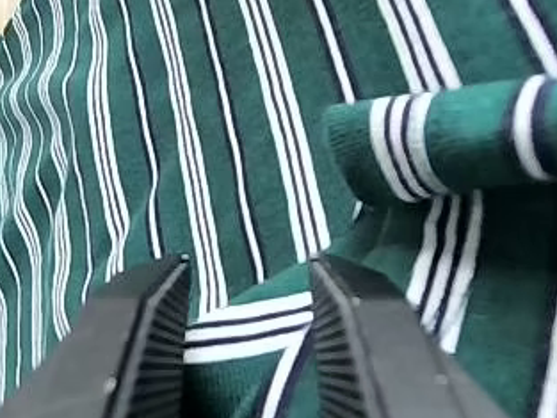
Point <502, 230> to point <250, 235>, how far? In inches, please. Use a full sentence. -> The direct distance between point <502, 230> and point <250, 235> works out to 3in.
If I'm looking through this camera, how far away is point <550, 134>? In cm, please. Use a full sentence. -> Point <550, 134> has a depth from the camera of 8cm.
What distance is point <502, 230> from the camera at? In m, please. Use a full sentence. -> Point <502, 230> sits 0.08m from the camera.
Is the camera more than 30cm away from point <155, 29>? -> No.
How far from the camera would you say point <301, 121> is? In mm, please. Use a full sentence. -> Relative to the camera, point <301, 121> sits at a depth of 130mm.
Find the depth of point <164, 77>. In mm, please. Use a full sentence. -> Along the camera's viewing axis, point <164, 77> is 174mm out.
